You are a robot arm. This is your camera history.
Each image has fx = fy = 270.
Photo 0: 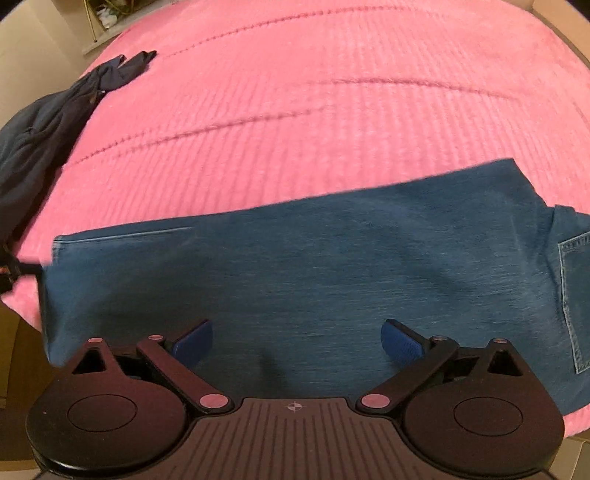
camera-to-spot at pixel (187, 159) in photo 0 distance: 34 centimeters
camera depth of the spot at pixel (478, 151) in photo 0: 24 centimeters
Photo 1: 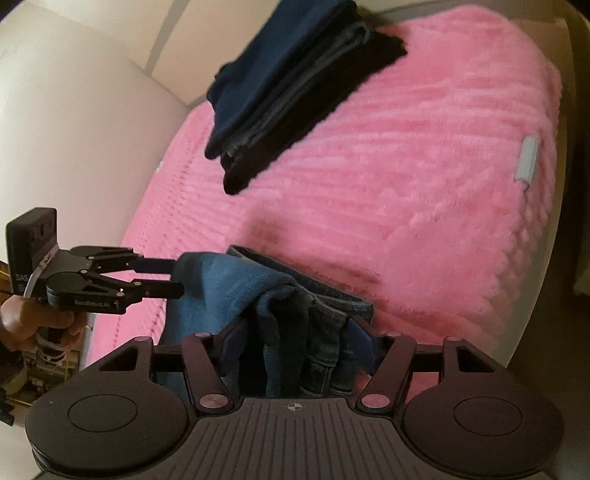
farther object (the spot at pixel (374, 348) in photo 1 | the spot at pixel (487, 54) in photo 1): the spot at pixel (487, 54) in photo 1
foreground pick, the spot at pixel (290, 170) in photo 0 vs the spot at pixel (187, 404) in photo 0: the spot at pixel (187, 404) in photo 0
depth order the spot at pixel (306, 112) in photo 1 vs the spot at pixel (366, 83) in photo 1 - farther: the spot at pixel (306, 112) in photo 1
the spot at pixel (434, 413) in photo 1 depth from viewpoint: 5 centimeters
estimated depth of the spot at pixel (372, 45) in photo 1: 27 centimeters
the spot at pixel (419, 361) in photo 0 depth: 7 centimeters
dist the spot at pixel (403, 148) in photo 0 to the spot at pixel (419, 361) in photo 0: 25 centimeters
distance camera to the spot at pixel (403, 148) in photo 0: 27 centimeters
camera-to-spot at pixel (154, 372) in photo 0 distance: 7 centimeters
